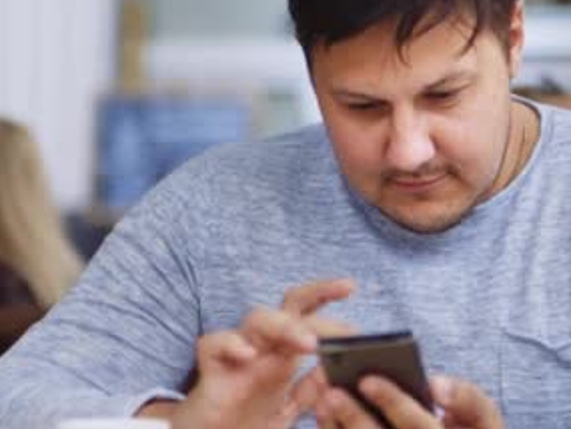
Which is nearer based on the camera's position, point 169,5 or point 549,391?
point 549,391

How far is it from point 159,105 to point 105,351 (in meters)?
9.05

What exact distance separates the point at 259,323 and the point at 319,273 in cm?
57

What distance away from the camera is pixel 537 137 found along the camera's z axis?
10.4 ft

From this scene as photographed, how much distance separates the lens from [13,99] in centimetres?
1249

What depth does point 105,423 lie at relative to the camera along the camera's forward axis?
2443 millimetres

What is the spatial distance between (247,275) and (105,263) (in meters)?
0.15

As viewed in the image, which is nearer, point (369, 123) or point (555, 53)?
point (369, 123)

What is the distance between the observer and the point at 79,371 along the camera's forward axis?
305 cm

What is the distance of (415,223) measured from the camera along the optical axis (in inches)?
117

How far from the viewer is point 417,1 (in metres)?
2.78

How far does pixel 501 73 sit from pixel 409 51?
0.15 meters

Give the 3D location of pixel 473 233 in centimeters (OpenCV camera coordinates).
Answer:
(18, 2, 304)

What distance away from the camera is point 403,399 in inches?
93.9

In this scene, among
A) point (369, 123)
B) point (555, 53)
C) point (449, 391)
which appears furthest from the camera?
point (555, 53)

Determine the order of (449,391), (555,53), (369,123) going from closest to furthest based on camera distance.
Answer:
1. (449,391)
2. (369,123)
3. (555,53)

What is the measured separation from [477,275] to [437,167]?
154mm

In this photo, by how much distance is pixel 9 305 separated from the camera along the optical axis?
694 cm

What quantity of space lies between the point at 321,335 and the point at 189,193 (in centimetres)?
72

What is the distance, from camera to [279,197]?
3202mm

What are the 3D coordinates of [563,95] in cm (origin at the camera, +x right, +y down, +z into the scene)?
(49, -21, 561)

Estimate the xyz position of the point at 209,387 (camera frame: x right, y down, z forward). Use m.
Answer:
(-0.06, 0.14, 2.65)

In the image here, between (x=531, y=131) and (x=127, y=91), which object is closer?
(x=531, y=131)
